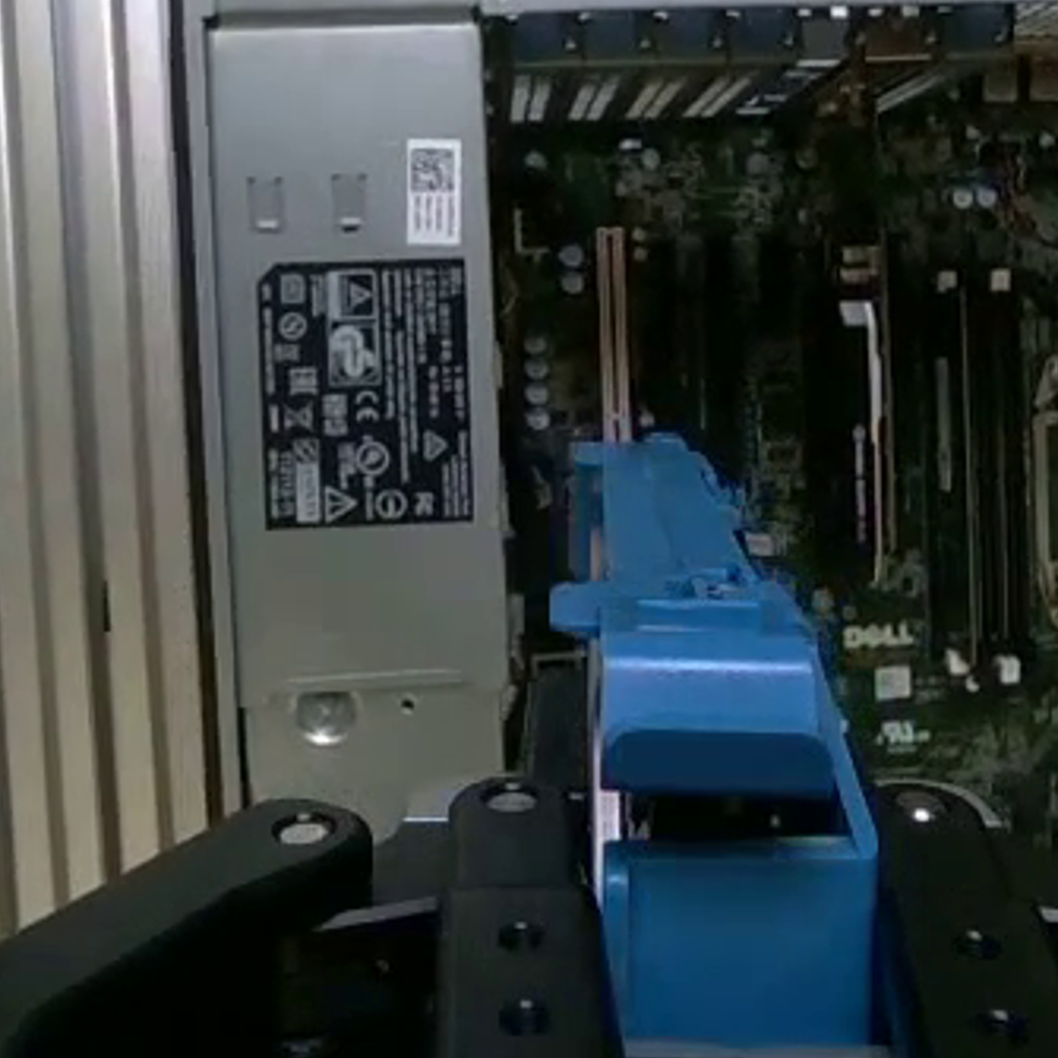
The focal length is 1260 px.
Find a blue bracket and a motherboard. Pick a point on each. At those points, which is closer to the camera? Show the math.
Blue bracket: pixel (740, 942), depth ≈ 10.4 cm
Motherboard: pixel (993, 330), depth ≈ 46.1 cm
Comparison: 10.4 < 46.1
Closer to the camera: blue bracket
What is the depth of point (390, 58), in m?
0.303
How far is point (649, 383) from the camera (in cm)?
45.4
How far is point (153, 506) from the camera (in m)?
0.478
